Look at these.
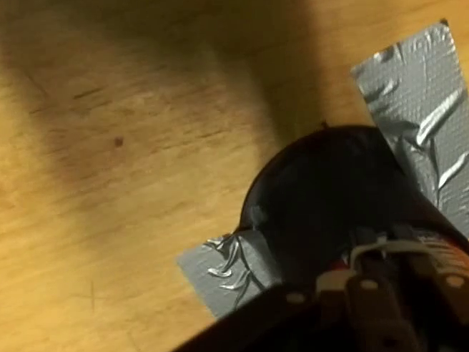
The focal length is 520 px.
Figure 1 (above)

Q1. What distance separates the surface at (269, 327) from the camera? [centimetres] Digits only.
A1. 10.7

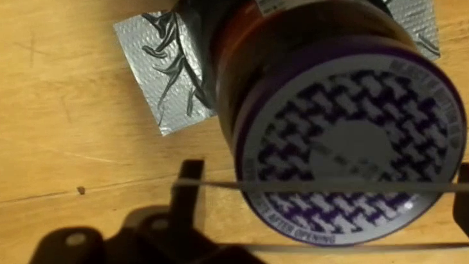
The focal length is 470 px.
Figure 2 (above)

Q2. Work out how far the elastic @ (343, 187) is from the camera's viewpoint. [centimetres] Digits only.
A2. 13.3

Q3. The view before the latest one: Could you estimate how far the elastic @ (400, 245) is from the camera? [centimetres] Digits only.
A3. 15.2

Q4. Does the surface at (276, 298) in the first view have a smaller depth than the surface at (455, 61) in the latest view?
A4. yes

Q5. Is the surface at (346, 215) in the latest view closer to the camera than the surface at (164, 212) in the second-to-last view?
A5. yes

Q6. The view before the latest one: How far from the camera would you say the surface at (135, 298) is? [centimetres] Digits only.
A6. 27.3

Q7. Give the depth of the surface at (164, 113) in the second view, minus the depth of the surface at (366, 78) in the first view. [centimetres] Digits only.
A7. 3.7

